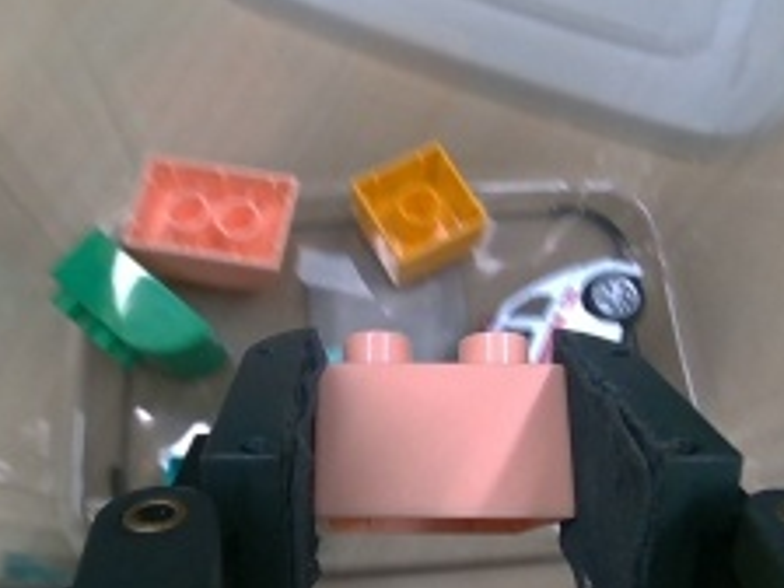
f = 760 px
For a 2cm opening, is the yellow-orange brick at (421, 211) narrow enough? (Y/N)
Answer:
N
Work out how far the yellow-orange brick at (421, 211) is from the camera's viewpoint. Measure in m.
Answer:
Its depth is about 0.243m.
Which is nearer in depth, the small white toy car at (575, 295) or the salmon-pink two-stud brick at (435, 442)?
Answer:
The salmon-pink two-stud brick sits closer.
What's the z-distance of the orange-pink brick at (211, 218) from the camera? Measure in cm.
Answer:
Roughly 23.1cm.
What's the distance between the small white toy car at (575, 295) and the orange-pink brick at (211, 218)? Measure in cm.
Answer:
Approximately 11.0cm.
